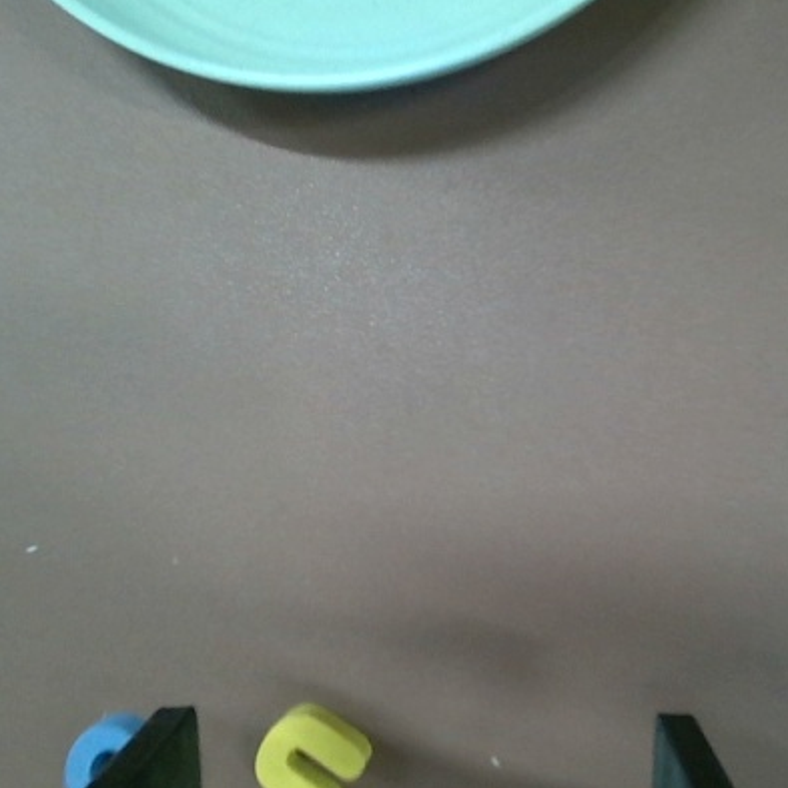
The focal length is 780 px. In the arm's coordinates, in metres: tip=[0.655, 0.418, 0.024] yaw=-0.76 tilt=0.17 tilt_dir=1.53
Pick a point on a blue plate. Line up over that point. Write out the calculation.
Blue plate: pixel (259, 25)
Where the gripper would land: (452, 690)
Gap right in the picture: about -0.043 m
Gap up in the picture: about 0.162 m
Picture right, in the arm's axes = (cos(yaw), sin(yaw)) = (cos(-0.76), sin(-0.76)) = (0.725, -0.689)
Picture up, in the arm's axes = (-sin(yaw), cos(yaw)) = (0.689, 0.725)
Move = gap right * picture right + gap up * picture up = -0.043 * (0.725, -0.689) + 0.162 * (0.689, 0.725) = (0.080, 0.147) m
Target = tip + move = (0.655, 0.418) + (0.080, 0.147) = (0.735, 0.565) m
Distance to move = sqrt(0.080^2 + 0.147^2) = 0.167 m
Lined up to begin with (within 0.02 m)? 0.167 >= 0.02, so no
